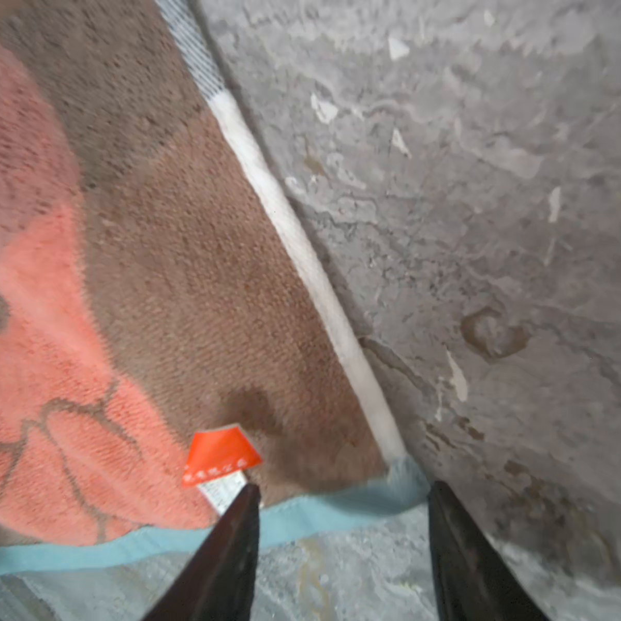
How far does the TCP still need to travel forward to reach the level of the salmon-brown towel seen at (x=106, y=307)?

1 inch in the pointing direction.

Before grasping the orange tag seen at (x=220, y=454), should you move the gripper right? Return a boolean.

False

Side of the salmon-brown towel seen at (x=106, y=307) with respect to the end effector: left or right?

Left, no doubt.

Give me the range from the camera to the orange tag seen at (x=220, y=454).

Around 4 inches.

